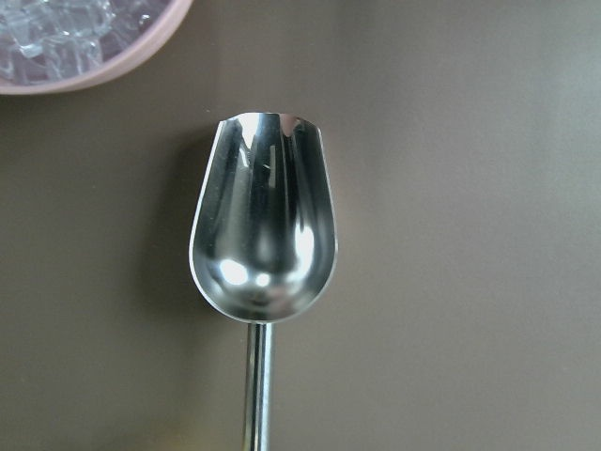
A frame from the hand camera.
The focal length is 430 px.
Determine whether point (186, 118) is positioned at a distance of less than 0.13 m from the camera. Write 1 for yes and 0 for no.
0
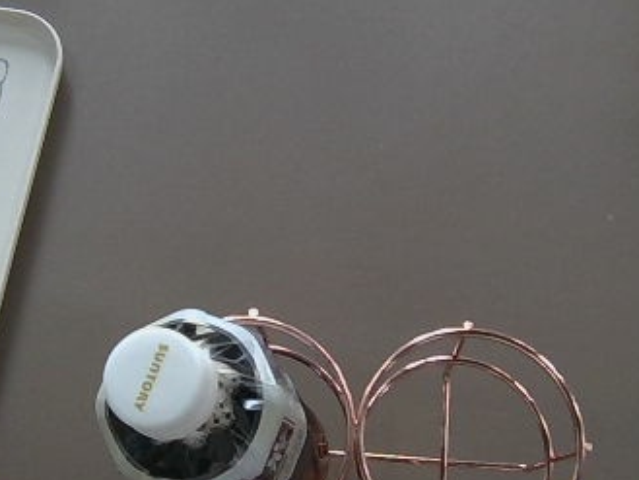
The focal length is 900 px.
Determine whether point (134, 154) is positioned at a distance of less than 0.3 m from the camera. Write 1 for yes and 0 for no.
0
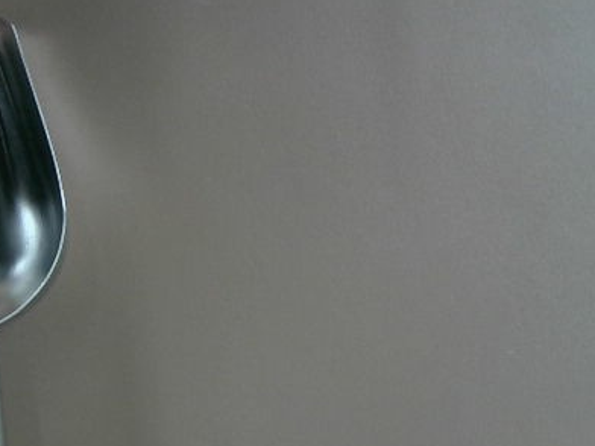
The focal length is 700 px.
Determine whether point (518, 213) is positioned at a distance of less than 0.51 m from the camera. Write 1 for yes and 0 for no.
1
